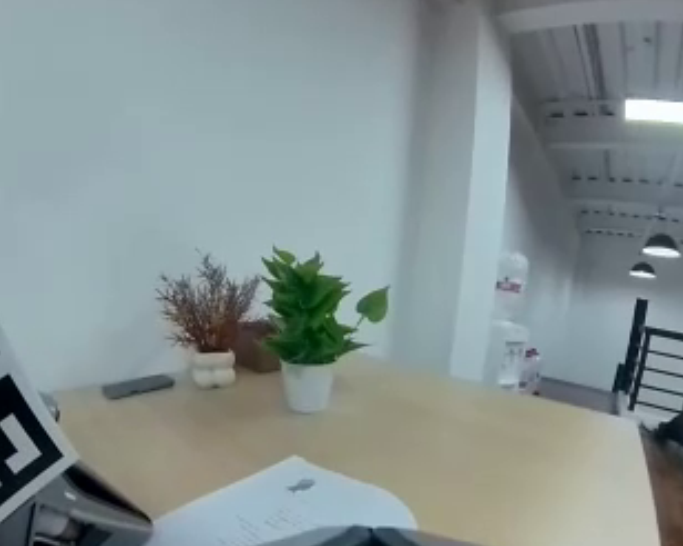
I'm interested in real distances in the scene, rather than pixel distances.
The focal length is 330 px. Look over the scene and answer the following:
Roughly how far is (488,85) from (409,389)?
1.67m

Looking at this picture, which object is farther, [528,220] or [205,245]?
[528,220]

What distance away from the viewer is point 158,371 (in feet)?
2.57

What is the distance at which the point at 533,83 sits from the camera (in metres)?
2.72

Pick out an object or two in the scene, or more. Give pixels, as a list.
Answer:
- page [251, 513]

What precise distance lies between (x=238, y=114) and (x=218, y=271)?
508 millimetres

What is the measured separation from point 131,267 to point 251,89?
0.61 meters

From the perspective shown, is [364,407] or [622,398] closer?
[364,407]

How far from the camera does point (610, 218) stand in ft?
15.17

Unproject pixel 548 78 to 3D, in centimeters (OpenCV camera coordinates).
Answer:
(174.9, -182.9, 258.3)

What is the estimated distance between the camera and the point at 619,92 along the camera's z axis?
234.9 centimetres

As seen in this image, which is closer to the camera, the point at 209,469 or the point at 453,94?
the point at 209,469

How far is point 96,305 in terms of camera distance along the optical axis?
2.260 feet

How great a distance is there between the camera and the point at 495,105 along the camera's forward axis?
67.08 inches

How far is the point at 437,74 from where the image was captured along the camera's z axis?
1.64 m

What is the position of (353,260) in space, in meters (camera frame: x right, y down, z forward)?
(0.048, -0.049, 1.336)

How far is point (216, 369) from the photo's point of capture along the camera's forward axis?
0.70 m

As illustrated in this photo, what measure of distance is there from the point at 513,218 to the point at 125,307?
9.911 feet
